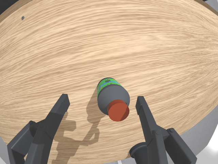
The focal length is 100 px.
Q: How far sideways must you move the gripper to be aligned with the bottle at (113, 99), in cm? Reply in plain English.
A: Probably 1.5 cm right.
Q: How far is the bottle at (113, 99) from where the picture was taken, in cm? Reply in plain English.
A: It's about 14.2 cm away.
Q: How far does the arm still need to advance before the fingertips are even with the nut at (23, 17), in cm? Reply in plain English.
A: 14.4 cm.
